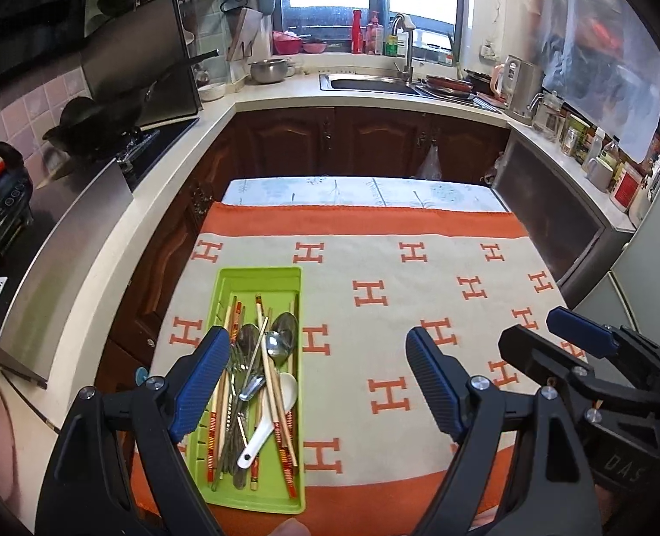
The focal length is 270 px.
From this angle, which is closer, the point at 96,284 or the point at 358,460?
the point at 358,460

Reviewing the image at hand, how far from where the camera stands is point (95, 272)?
0.883 feet

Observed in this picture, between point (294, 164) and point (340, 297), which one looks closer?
point (340, 297)

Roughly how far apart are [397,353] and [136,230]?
41.9 cm

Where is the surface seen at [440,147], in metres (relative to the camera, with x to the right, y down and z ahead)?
(0.448, -0.476, 0.922)

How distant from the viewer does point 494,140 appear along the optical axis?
874mm

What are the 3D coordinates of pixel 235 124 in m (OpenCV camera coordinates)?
(-0.335, -0.511, 0.806)

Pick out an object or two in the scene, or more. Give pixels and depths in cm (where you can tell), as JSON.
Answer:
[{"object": "sink", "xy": [369, 83], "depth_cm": 98.5}, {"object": "metal appliance", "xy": [558, 224]}, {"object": "lime-green tray", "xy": [256, 281], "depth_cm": 36.6}, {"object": "cloth", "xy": [411, 293], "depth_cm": 38.5}, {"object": "L-shaped counter", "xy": [123, 224], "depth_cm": 33.3}]

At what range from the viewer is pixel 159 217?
392 mm

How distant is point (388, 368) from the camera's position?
31.1 cm

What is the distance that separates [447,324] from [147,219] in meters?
0.492

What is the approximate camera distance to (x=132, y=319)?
333mm

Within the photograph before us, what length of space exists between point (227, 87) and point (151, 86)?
19.16 inches

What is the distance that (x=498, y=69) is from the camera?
0.811m

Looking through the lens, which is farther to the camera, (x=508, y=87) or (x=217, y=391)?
(x=508, y=87)

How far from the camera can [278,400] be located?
259 millimetres

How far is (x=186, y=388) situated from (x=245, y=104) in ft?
3.074

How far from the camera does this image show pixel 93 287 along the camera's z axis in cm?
25.4
